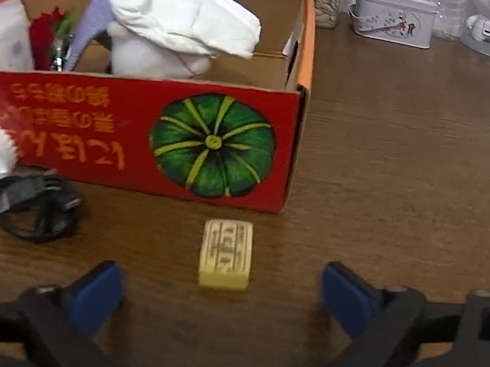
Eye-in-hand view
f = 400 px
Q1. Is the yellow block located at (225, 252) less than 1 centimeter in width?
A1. No

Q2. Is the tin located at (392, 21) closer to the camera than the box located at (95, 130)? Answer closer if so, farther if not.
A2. Farther

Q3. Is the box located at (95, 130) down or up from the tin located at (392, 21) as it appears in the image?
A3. Down

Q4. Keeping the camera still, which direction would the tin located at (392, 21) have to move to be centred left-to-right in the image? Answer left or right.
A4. Left

